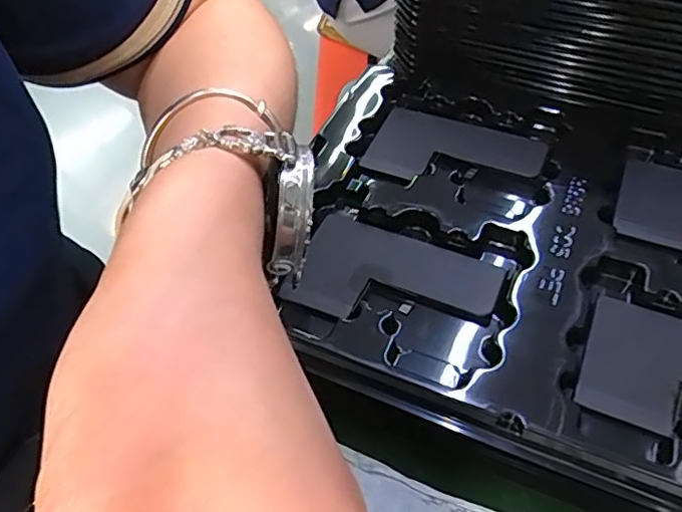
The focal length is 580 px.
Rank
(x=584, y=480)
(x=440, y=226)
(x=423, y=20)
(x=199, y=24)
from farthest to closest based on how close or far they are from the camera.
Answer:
(x=423, y=20), (x=440, y=226), (x=199, y=24), (x=584, y=480)

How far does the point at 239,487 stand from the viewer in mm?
102

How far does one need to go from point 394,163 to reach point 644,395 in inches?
6.77

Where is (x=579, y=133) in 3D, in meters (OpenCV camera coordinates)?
(0.139, -0.071, 0.338)

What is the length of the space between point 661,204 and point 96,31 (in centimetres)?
27.9

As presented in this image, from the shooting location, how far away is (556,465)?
22.4cm

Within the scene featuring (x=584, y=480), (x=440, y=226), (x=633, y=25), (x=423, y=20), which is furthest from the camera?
(x=423, y=20)

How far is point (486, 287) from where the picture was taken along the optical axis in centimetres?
27.0

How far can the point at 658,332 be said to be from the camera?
0.255 m

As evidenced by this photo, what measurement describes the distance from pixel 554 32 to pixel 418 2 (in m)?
0.083

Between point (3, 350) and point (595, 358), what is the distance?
24.2cm

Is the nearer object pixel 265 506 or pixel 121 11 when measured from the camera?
pixel 265 506

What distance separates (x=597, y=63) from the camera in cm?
34.4

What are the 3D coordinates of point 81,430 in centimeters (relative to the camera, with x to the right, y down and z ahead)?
(-4.5, 3.0, 10.1)

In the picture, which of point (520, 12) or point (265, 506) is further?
point (520, 12)

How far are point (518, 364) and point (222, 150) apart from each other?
0.146m

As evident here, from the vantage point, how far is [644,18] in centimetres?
31.6

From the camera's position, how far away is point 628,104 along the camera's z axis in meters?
0.355

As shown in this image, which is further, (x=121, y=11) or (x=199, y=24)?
(x=199, y=24)

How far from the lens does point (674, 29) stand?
0.317m

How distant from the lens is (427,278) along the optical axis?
0.906 feet

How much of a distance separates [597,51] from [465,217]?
141 millimetres

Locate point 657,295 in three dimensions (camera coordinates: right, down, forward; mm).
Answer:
(142, 18, 261)
